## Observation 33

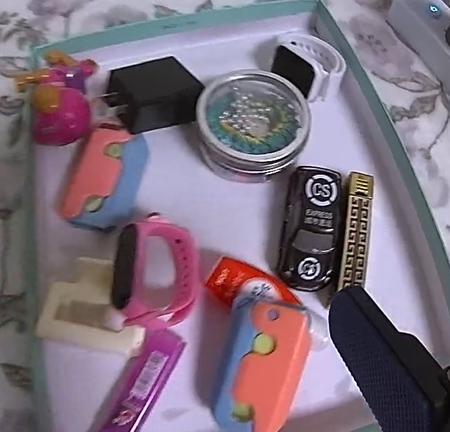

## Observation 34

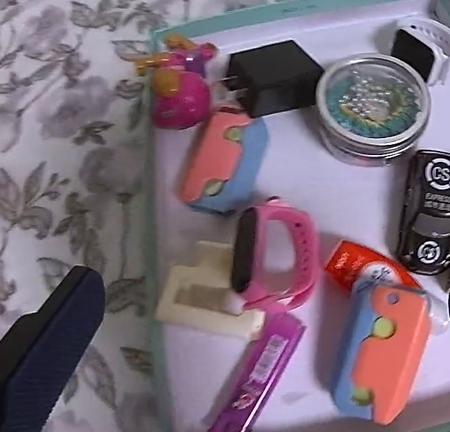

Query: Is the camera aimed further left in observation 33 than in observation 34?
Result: No.
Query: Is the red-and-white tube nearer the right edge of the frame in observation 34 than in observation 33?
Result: Yes.
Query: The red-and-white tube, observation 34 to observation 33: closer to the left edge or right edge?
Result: Left edge.
